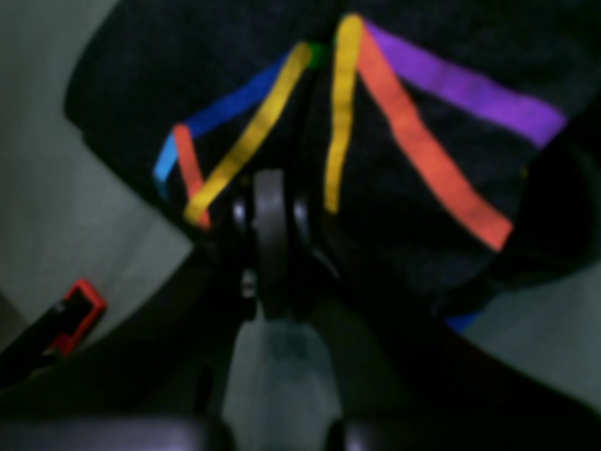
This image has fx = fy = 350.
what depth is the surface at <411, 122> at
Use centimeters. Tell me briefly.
Around 10.1 cm.

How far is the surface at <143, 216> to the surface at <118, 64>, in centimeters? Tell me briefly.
approx 6.0 cm

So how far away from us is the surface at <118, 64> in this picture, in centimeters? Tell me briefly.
The camera is 13.3 cm from the surface at <118, 64>.

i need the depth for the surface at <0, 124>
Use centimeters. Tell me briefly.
The surface at <0, 124> sits about 15.7 cm away.

